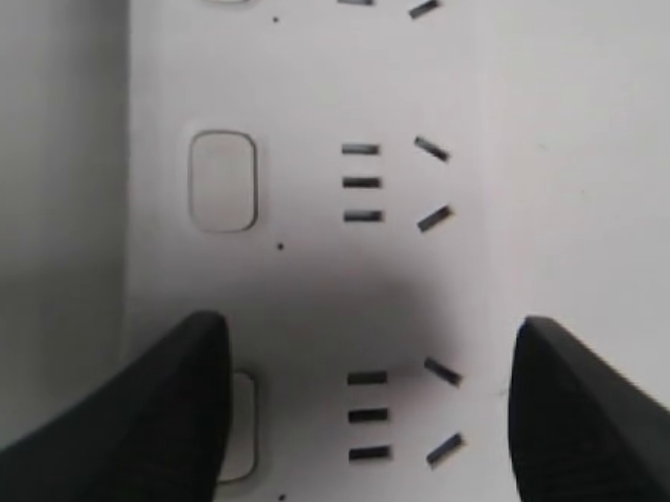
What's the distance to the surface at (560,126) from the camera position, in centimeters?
18.2 cm
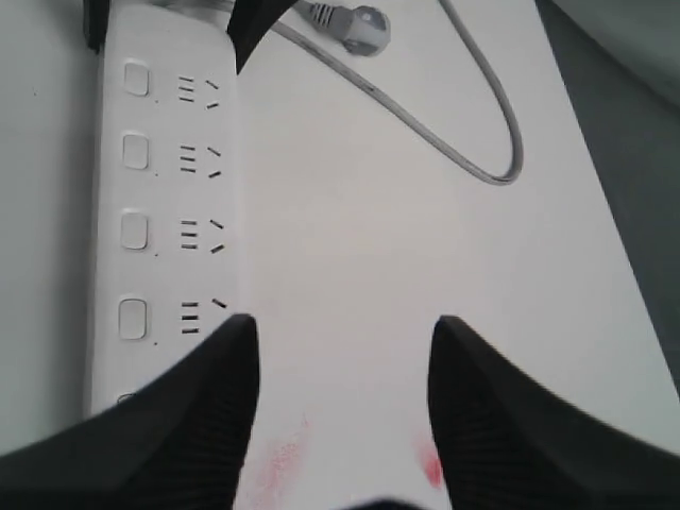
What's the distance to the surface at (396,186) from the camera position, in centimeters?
38.6 cm
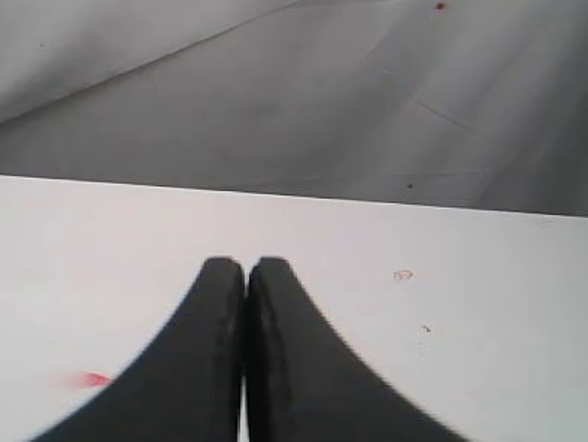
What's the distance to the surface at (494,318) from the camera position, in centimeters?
55.1 cm
